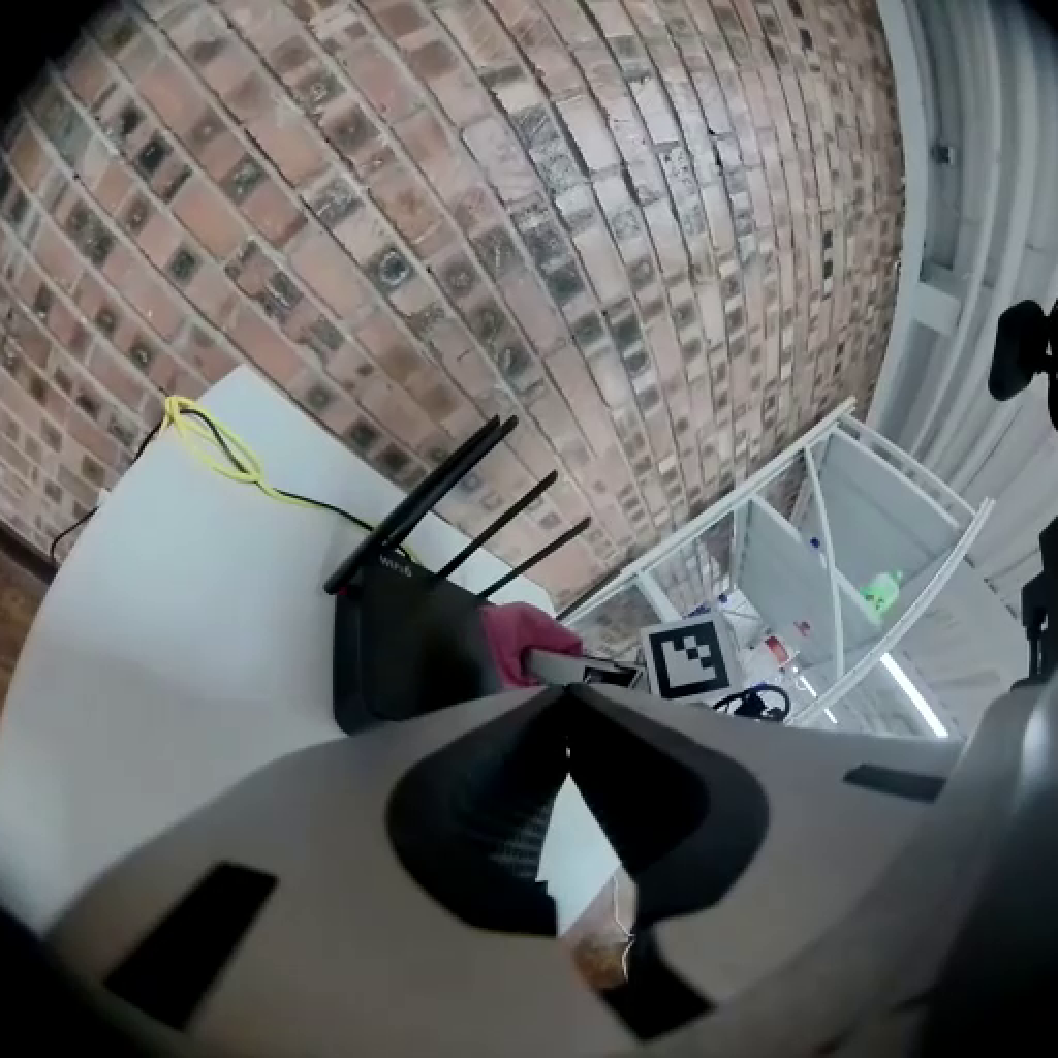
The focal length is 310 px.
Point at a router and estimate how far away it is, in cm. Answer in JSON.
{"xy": [387, 633], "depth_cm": 22.8}
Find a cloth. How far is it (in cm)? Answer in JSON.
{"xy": [515, 637], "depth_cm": 29.4}
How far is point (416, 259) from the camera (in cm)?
28.8
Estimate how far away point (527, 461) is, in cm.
57.3
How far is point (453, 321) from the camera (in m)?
0.361
